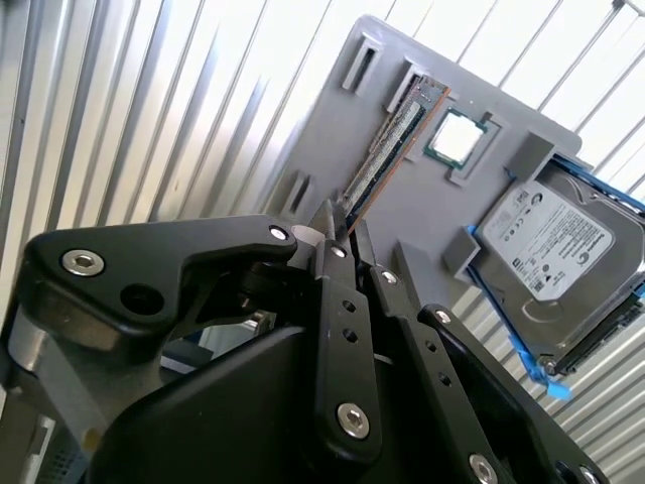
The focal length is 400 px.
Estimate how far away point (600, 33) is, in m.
0.288
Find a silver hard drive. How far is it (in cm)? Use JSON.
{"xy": [548, 252], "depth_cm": 26.7}
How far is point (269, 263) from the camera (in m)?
0.101
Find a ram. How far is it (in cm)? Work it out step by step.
Location: (388, 150)
Edge pixels: (344, 208), (434, 79)
Size in the image = sqrt((434 - 344)^2 + (208 - 79)^2) = 157 px
Physical size: about 5.2 cm
Depth = focal length * physical size / size in the image = 400 * 5.2 / 157 = 13.2 cm
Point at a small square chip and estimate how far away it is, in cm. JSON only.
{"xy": [460, 138], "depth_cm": 30.7}
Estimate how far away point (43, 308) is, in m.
0.062
